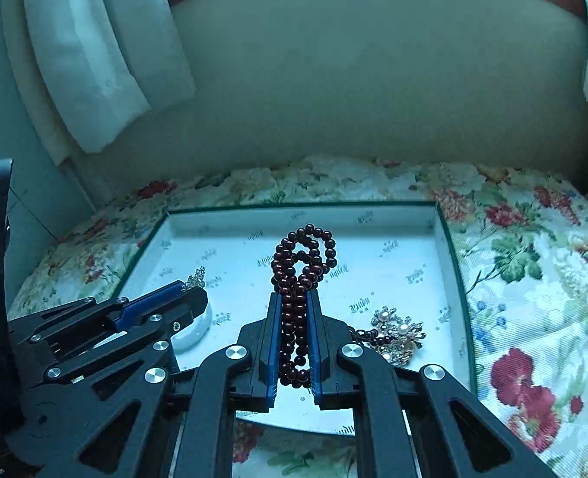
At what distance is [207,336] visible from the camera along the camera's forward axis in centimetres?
22.3

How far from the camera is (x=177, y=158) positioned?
0.53 metres

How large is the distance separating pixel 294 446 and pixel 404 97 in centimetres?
48.9

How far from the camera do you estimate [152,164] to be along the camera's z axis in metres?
0.55

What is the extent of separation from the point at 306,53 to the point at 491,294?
0.42m

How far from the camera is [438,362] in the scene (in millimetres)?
165

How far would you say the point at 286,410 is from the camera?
0.545ft

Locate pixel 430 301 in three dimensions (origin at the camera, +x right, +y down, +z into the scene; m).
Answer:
(0.118, 0.055, 0.204)

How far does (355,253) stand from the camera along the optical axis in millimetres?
259

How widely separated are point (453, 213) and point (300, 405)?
0.28 metres

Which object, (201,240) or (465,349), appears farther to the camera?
(201,240)

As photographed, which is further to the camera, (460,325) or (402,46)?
(402,46)

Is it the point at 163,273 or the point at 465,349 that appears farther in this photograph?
the point at 163,273

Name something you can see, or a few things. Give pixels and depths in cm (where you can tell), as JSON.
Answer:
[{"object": "pearl brooch", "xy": [397, 335], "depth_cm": 18.0}, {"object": "garnet bead strand", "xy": [300, 274]}]

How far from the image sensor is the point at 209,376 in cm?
6.6

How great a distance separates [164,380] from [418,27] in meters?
0.49

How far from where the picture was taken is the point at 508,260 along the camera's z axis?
0.21 meters

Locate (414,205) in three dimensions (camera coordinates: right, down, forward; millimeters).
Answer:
(122, -34, 247)
